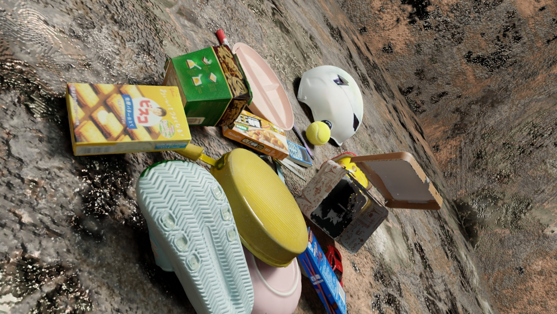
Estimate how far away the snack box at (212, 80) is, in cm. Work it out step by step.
Opposite edges: (163, 85), (249, 85)
True span ≈ 14.1 cm
Span in pixels = 249 - 163 = 86 px
Focal length ≈ 400 px
Distance from the camera = focal length * true span / span in pixels = 400 * 14.1 / 86 = 65.6 cm
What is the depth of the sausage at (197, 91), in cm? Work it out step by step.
Opposite edges: (197, 50), (203, 125)
True span ≈ 13.8 cm
Span in pixels = sqrt((203 - 197)^2 + (125 - 50)^2) = 75 px
Distance from the camera = focal length * true span / span in pixels = 400 * 13.8 / 75 = 73.6 cm
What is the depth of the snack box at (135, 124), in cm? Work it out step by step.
Opposite edges: (68, 121), (185, 115)
True span ≈ 15.0 cm
Span in pixels = sqrt((185 - 68)^2 + (121 - 115)^2) = 117 px
Distance from the camera = focal length * true span / span in pixels = 400 * 15.0 / 117 = 51.3 cm
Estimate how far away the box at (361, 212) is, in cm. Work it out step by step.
Opposite edges: (309, 220), (419, 164)
True span ≈ 25.7 cm
Span in pixels = sqrt((419 - 309)^2 + (220 - 164)^2) = 123 px
Distance from the camera = focal length * true span / span in pixels = 400 * 25.7 / 123 = 83.6 cm
